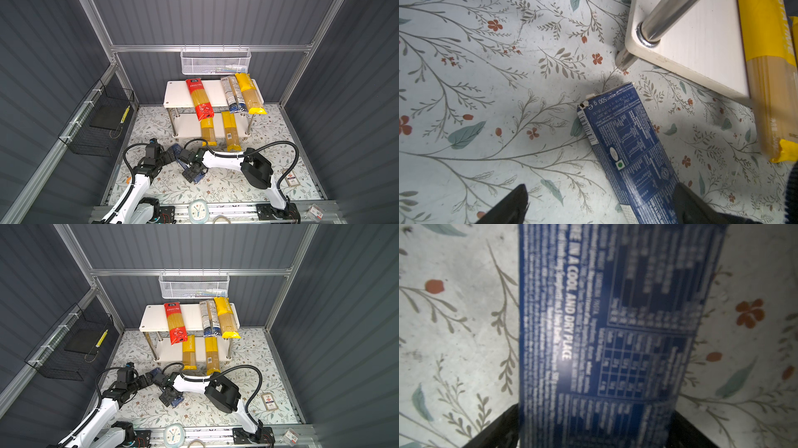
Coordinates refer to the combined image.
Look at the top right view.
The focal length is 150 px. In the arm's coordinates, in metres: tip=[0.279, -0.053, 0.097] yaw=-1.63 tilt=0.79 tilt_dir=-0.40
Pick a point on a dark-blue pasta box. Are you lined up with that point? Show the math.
Dark-blue pasta box: at (628, 146)
Going straight down, the gripper lands at: (575, 174)
Gap right in the picture ≈ 0.051 m
Gap up in the picture ≈ 0.028 m
Picture right, in the arm's axes = (cos(yaw), sin(yaw)) = (cos(-1.63), sin(-1.63)) = (-0.059, -0.998)
Picture up, in the arm's axes = (-sin(yaw), cos(yaw)) = (0.998, -0.059)
Move = gap right × picture right + gap up × picture up = 0.051 × (-0.059, -0.998) + 0.028 × (0.998, -0.059) = (0.025, -0.053) m
Target = tip + move = (0.279, -0.053) + (0.025, -0.053) = (0.304, -0.106) m
Distance to move = √(0.025² + (-0.053)²) = 0.059 m
Lined up (within 0.02 m)? 0.059 ≥ 0.02, so no
